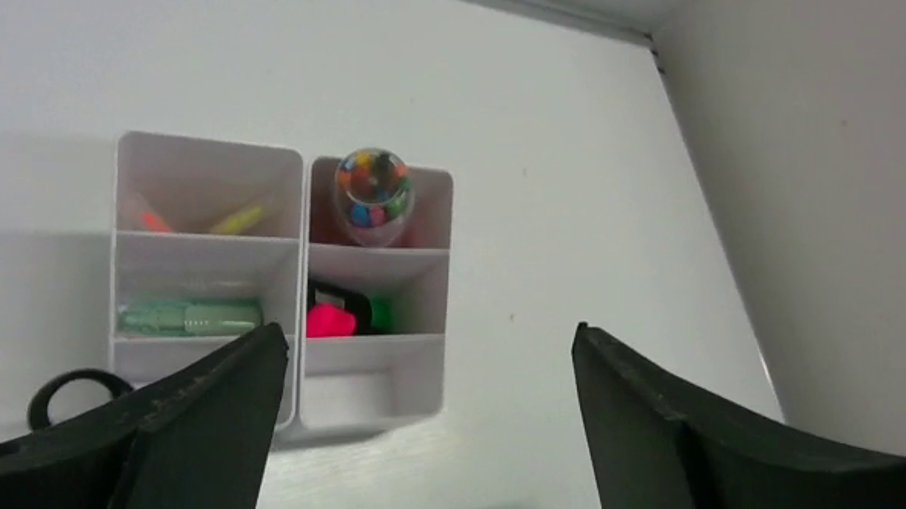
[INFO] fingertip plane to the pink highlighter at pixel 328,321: 12 centimeters
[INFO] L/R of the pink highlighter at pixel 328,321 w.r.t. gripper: left
